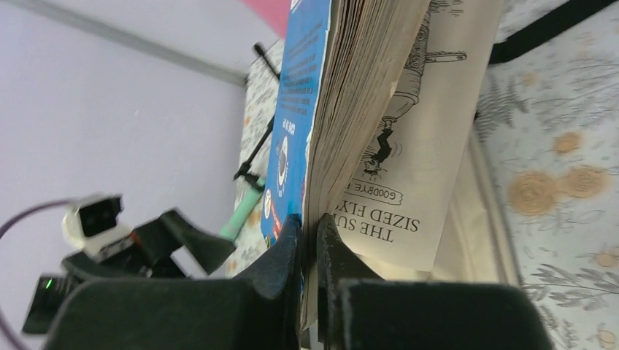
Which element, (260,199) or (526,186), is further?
(260,199)

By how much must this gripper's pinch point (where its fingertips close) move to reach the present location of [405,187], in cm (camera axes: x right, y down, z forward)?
(5.1, -1.4, 2.0)

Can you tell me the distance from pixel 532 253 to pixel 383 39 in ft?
0.929

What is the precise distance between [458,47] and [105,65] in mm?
936

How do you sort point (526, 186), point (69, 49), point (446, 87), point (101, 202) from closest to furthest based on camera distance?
point (446, 87) < point (526, 186) < point (101, 202) < point (69, 49)

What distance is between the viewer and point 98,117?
0.800m

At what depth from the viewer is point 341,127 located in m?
0.130

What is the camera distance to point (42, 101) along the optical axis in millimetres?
737

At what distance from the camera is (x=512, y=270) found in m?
0.300

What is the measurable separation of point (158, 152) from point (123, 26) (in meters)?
0.342

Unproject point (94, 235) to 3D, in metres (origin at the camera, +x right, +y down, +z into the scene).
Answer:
(-0.251, 0.065, 0.360)

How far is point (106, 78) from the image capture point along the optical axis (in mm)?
822

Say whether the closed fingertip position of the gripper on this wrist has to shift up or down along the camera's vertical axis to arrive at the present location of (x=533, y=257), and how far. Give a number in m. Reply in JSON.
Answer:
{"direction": "down", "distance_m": 0.057}

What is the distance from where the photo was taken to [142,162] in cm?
85.2

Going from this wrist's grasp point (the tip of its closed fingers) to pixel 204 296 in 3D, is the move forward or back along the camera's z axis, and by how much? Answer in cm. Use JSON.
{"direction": "back", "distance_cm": 11.7}

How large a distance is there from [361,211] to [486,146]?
0.254m

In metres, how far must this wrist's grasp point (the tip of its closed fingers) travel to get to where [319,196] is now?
0.020

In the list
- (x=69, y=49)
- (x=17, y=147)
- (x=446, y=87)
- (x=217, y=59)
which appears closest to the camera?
(x=446, y=87)

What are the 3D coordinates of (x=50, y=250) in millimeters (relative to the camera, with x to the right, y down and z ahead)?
(-598, 164, 711)

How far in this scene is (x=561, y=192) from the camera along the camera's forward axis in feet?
0.949

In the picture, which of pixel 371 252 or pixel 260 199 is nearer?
pixel 371 252

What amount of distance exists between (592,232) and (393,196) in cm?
22.2

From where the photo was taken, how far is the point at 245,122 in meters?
0.931

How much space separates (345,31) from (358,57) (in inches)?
0.44

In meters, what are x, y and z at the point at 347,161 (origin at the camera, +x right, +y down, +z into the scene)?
(0.015, -0.007, 0.136)

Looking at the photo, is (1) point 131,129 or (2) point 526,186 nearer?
(2) point 526,186

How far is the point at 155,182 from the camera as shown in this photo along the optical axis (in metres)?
0.864
